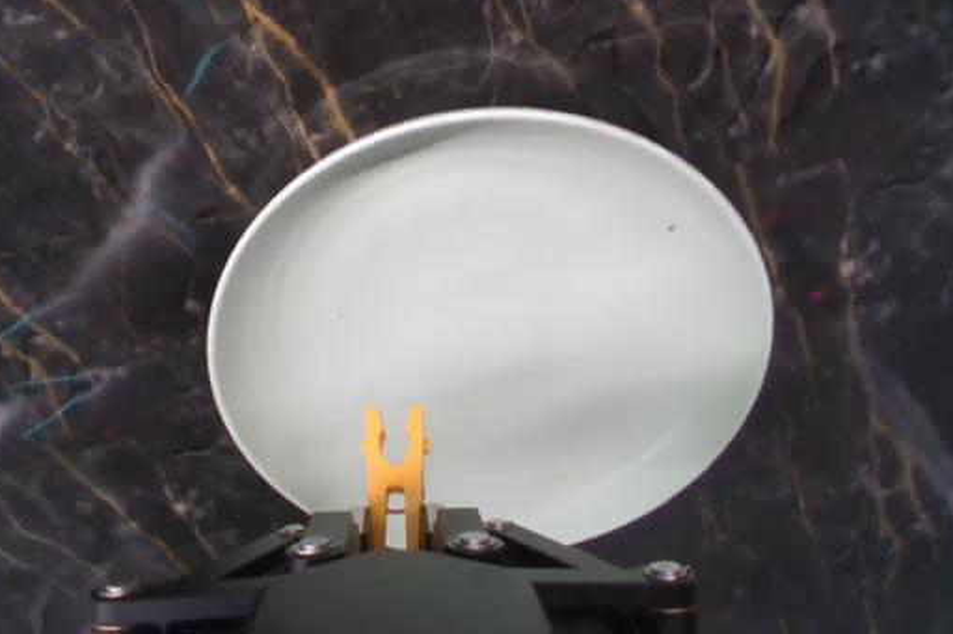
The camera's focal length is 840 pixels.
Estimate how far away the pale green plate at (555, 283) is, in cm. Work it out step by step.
Real span: about 19.1 cm
Edge pixels: (219, 284), (769, 354)
Span in the image = sqrt((769 - 219)^2 + (354 - 284)^2) = 554 px
Distance from the camera = focal length * real span / span in the image = 840 * 19.1 / 554 = 29.0 cm
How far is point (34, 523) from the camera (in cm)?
38.2
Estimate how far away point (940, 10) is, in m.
0.261
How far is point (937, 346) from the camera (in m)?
0.331
